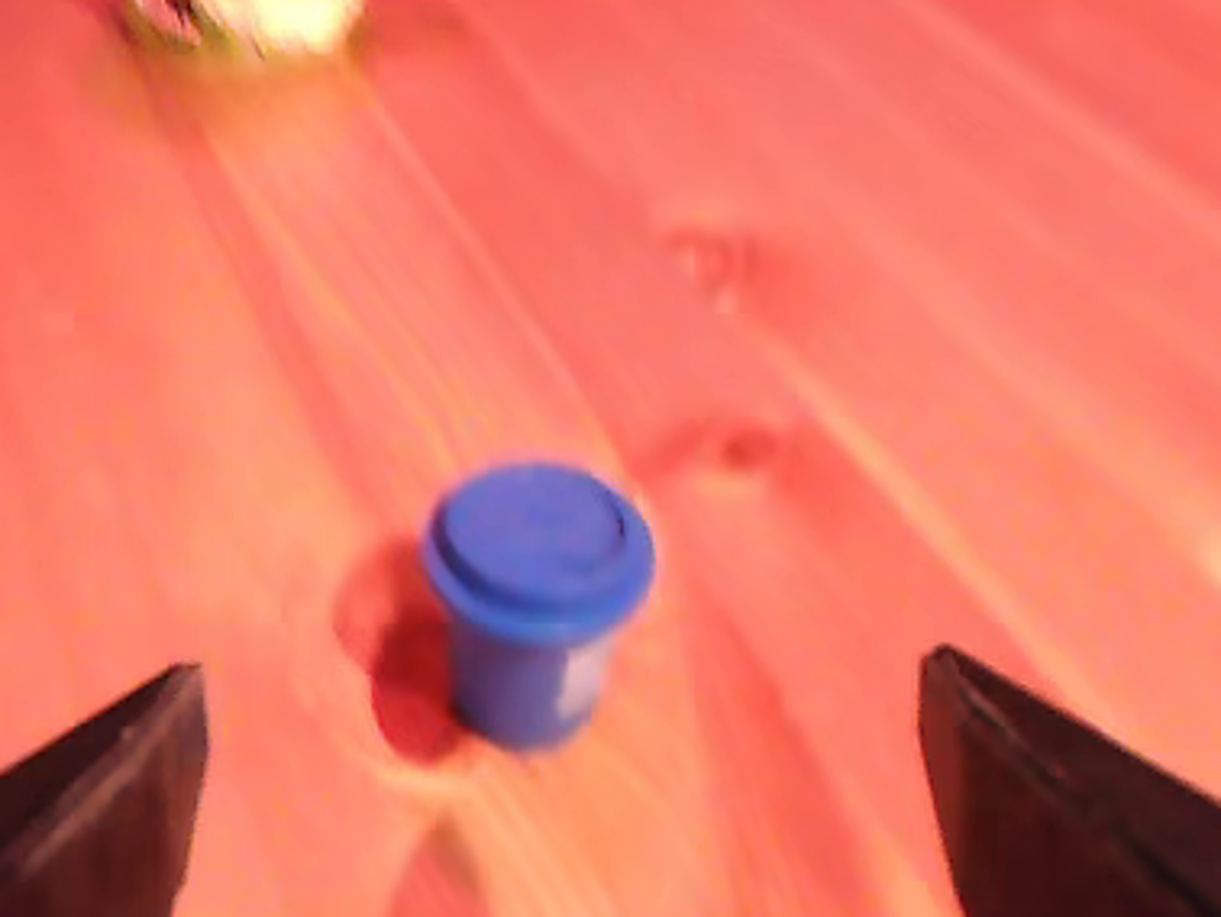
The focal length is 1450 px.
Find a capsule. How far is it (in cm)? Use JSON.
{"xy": [537, 598], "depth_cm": 21.3}
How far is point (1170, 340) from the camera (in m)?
0.341
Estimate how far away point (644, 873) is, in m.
0.226
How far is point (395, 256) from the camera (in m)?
0.348
